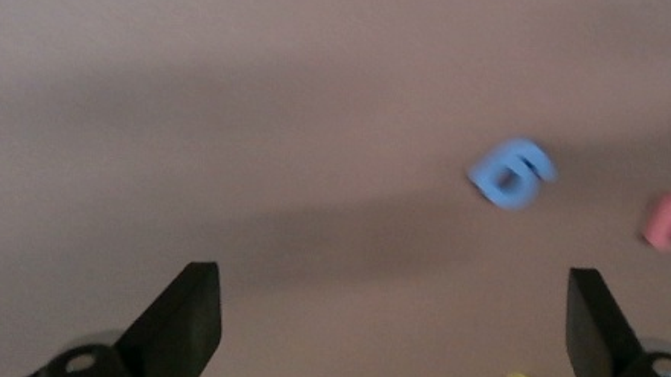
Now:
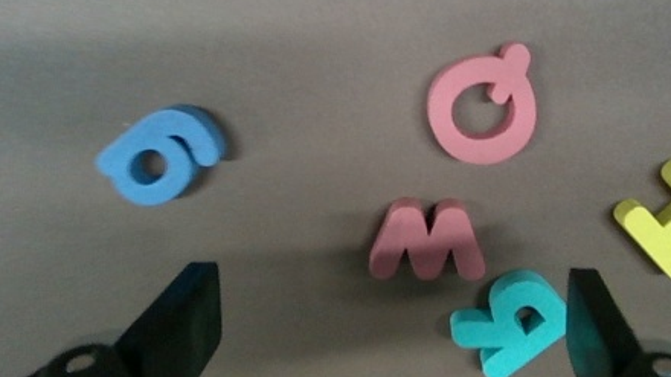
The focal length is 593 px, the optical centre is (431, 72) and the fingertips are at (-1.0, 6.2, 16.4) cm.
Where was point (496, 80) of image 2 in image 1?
out of view
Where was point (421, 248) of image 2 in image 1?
out of view
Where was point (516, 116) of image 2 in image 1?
out of view
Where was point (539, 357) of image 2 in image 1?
out of view
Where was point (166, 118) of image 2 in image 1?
[520, 147]
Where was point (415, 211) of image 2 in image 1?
out of view
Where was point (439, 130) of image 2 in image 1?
out of view
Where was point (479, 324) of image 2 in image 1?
out of view
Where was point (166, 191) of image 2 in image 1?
[524, 199]
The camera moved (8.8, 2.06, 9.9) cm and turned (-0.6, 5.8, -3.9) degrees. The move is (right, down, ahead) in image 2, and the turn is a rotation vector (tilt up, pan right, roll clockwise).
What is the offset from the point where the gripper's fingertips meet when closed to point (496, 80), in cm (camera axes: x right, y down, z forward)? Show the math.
Match in image 1: out of view, so can't triangulate
Depth ≈ 17.5 cm
Right of the camera = (x − centre x) × depth / focal length = (496 − 431) × 17.5 / 593 = 1.9 cm
Down from the camera = (y − centre y) × depth / focal length = (80 − 72) × 17.5 / 593 = 0.2 cm
From the fingertips = (right, down, depth) − fingertips = (1.9, 0.2, 17.5) − (-1.0, 6.2, 16.4) = (2.9, -6.0, 1.1) cm
Between the fingers? no
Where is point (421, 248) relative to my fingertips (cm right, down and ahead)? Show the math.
Match in image 1: out of view, so can't triangulate
Depth ≈ 18.3 cm
Right of the camera = (x − centre x) × depth / focal length = (421 − 431) × 18.3 / 593 = -0.3 cm
Down from the camera = (y − centre y) × depth / focal length = (248 − 72) × 18.3 / 593 = 5.4 cm
From the fingertips = (right, down, depth) − fingertips = (-0.3, 5.4, 18.3) − (-1.0, 6.2, 16.4) = (0.7, -0.8, 1.9) cm
Between the fingers? no
